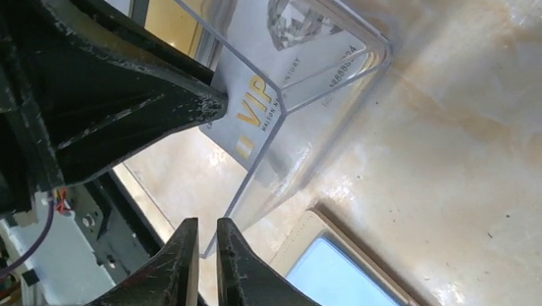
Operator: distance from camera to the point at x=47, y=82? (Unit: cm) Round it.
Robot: Maybe 13 centimetres.
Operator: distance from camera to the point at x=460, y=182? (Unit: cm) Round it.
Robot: Maybe 16 centimetres.
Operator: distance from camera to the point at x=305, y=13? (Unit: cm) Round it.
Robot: Maybe 15 centimetres.
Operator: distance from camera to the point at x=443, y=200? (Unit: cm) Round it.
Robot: Maybe 16 centimetres.
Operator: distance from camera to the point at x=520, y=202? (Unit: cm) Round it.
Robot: Maybe 15 centimetres.
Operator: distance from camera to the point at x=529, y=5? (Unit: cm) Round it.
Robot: Maybe 12 centimetres.
